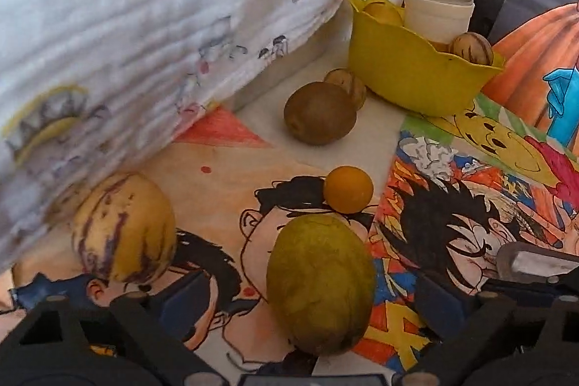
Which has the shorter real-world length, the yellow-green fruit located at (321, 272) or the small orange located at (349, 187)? The small orange.
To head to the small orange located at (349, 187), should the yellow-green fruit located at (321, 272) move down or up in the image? Up.
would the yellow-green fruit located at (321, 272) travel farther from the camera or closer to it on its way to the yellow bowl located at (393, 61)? Farther.
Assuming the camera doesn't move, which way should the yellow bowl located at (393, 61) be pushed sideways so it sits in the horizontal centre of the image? Left.
